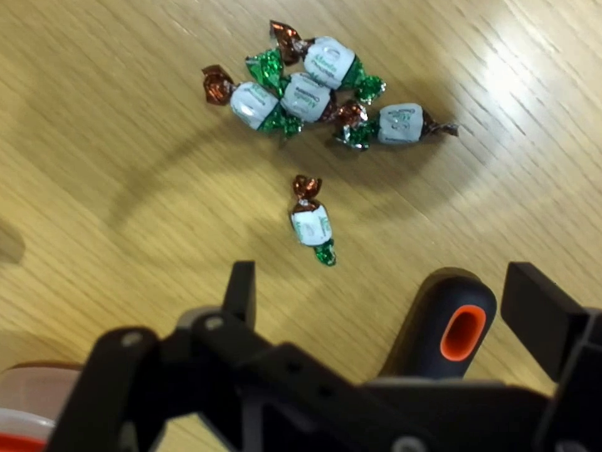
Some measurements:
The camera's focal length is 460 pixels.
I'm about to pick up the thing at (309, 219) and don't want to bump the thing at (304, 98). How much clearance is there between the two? About 1.3 inches
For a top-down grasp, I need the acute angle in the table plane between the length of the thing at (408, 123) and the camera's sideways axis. About 10 degrees
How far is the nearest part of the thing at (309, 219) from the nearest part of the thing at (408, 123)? About 1.1 inches
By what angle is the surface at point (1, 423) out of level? About 80 degrees
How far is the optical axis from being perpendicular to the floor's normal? About 65 degrees
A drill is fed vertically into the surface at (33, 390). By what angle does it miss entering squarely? About 77 degrees
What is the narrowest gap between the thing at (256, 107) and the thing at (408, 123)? About 0.8 inches
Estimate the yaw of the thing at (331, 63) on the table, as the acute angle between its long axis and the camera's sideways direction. About 25 degrees
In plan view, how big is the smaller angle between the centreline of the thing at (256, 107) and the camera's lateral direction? About 32 degrees
